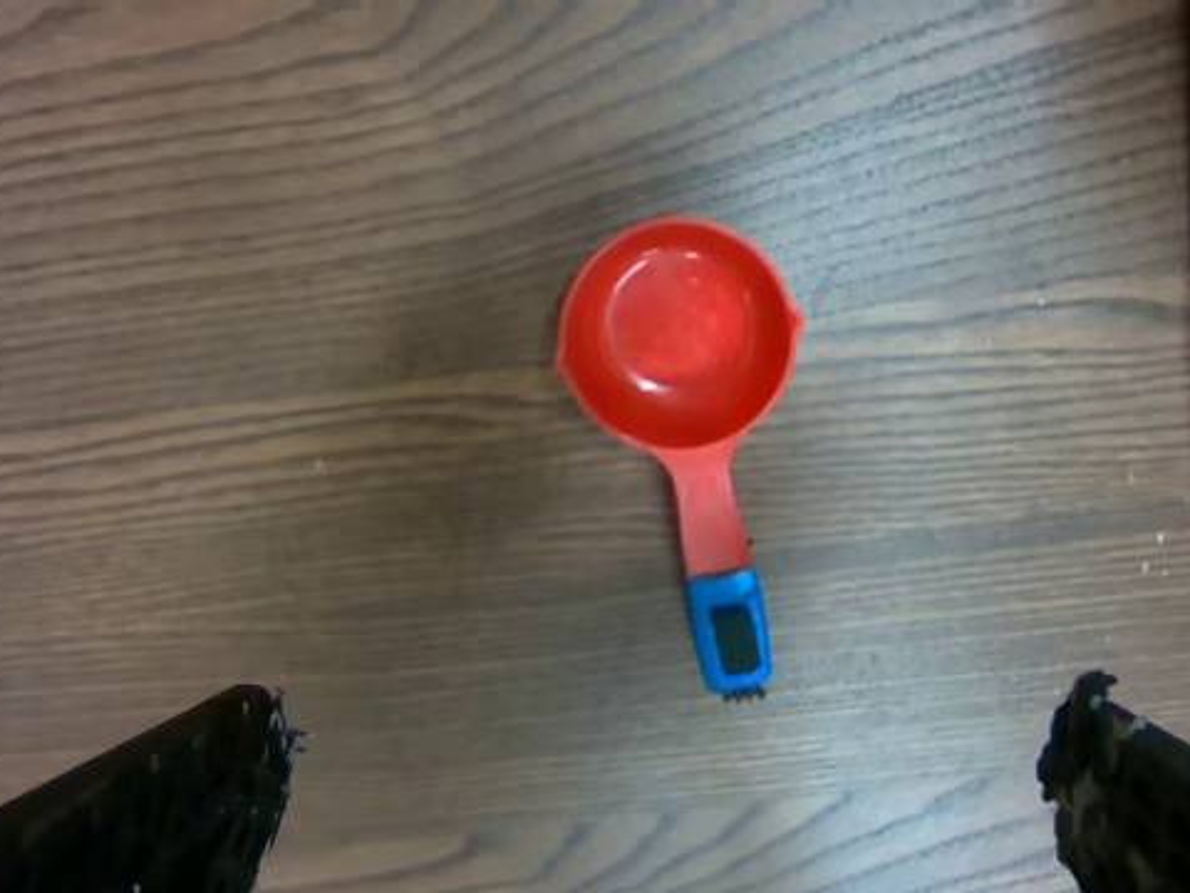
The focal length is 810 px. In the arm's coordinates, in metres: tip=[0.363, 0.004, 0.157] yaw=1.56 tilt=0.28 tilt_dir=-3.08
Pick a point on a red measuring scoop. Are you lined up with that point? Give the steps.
Red measuring scoop: at (680, 318)
Spot straight below the gripper: (685, 481)
Offset right in the picture ~ -0.002 m
Offset up in the picture ~ 0.046 m
Picture right, in the arm's axes = (cos(yaw), sin(yaw)) = (cos(1.56), sin(1.56)) = (0.011, 1.000)
Picture up, in the arm's axes = (-sin(yaw), cos(yaw)) = (-1.000, 0.011)
Move = offset right * picture right + offset up * picture up = -0.002 * (0.011, 1.000) + 0.046 * (-1.000, 0.011) = (-0.046, -0.001) m
Goal = tip + move = (0.363, 0.004) + (-0.046, -0.001) = (0.317, 0.003) m
Length of the move = sqrt((-0.046)**2 + (-0.001)**2) = 0.046 m
Lined up (within 0.02 m)? 0.046 >= 0.02, so no
